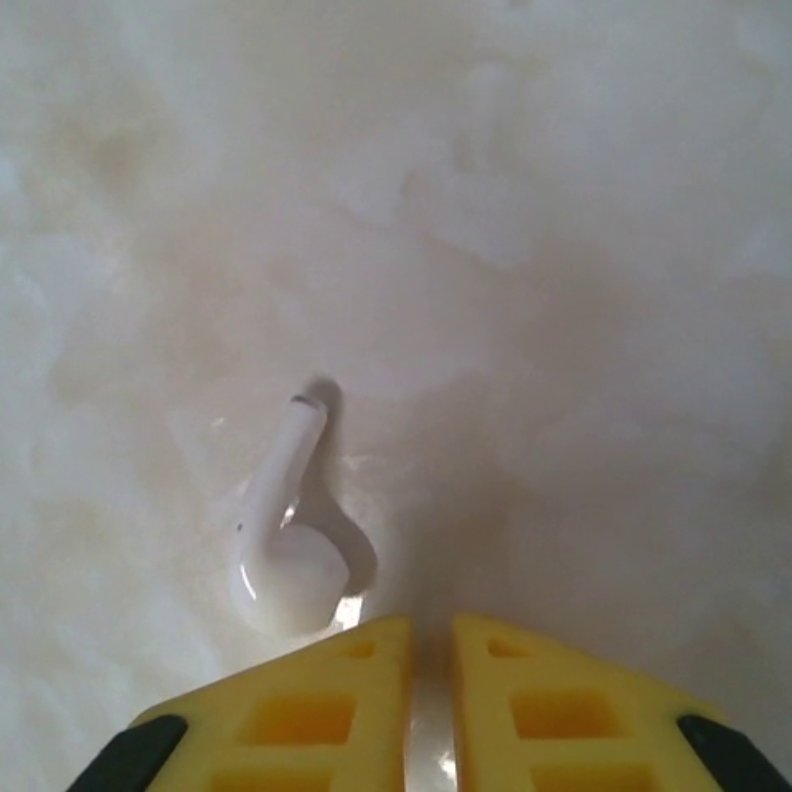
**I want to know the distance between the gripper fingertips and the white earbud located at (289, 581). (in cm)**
The white earbud located at (289, 581) is 2.3cm away.

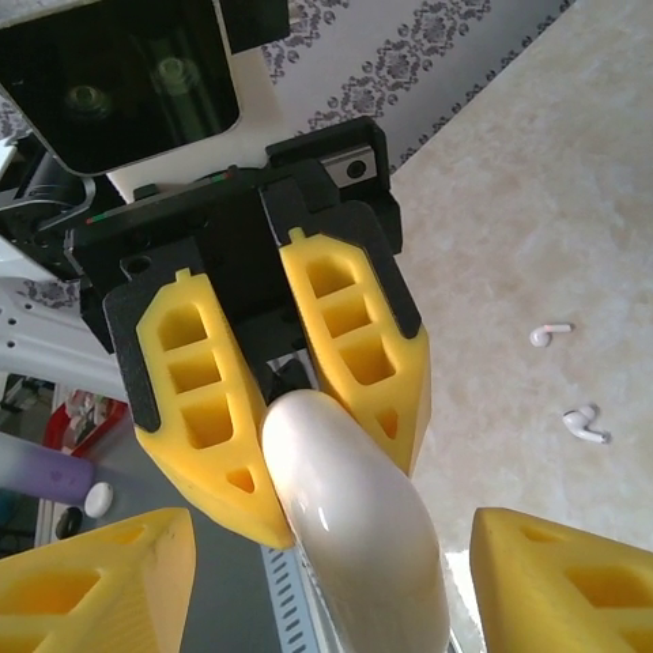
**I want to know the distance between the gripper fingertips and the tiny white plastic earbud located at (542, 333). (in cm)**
The tiny white plastic earbud located at (542, 333) is 39.7cm away.

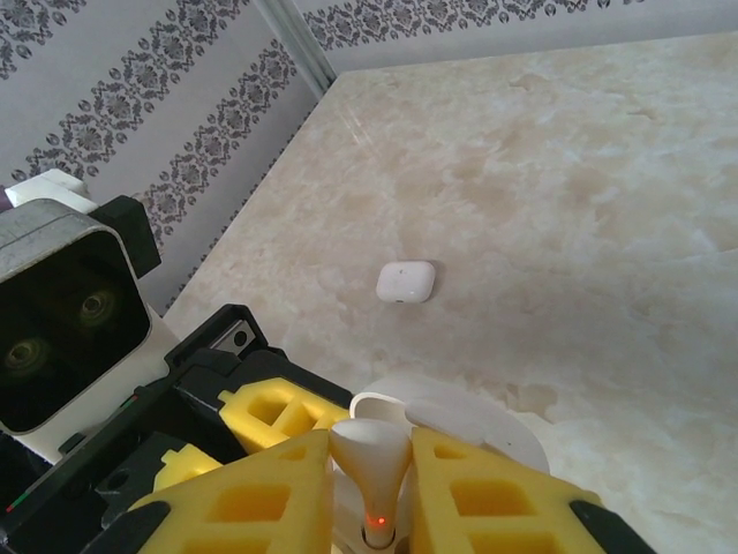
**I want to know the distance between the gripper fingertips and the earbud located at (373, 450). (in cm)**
The earbud located at (373, 450) is 1.3cm away.

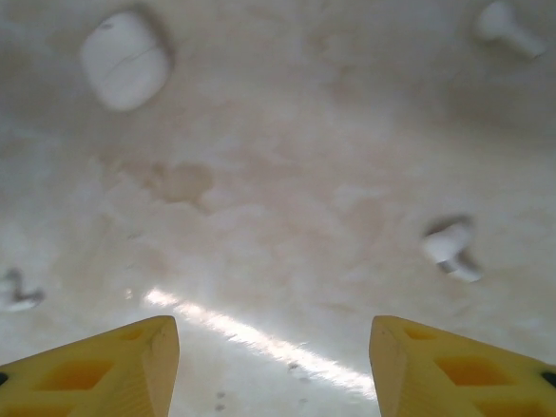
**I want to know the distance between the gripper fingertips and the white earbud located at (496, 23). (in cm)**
The white earbud located at (496, 23) is 17.5cm away.

